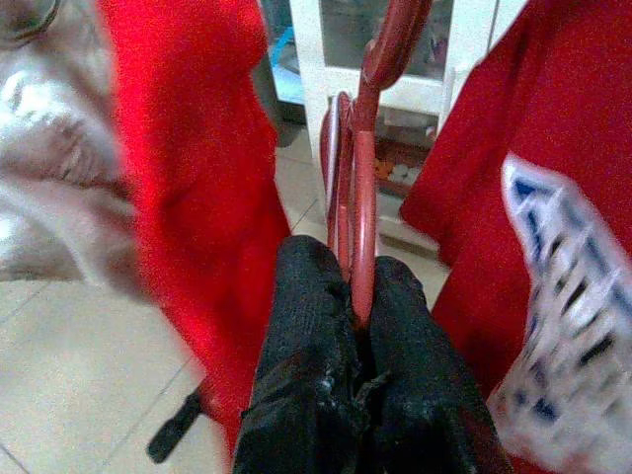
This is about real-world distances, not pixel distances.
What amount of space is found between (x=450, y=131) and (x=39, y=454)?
41.40 inches

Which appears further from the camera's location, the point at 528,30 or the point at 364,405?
the point at 528,30

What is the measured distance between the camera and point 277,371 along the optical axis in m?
0.060

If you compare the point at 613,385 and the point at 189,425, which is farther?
the point at 189,425

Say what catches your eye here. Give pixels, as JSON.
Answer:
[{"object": "red hanger", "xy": [361, 179]}]

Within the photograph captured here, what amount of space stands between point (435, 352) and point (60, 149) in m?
0.288

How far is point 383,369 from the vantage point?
0.063 m

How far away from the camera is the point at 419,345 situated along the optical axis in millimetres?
65

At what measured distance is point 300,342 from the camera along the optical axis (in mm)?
63

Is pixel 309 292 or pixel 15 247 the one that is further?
pixel 15 247

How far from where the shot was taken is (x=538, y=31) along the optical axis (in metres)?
0.219

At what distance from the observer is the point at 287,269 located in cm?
8.2

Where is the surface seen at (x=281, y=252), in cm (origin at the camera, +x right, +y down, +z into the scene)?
(-0.7, 0.4, 9.1)

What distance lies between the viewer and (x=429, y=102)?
77.4 centimetres

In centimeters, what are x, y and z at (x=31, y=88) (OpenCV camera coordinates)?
(-19.4, -10.0, 27.4)

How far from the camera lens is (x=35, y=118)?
258mm

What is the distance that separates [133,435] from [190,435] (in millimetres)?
128

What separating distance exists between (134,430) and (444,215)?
855 millimetres
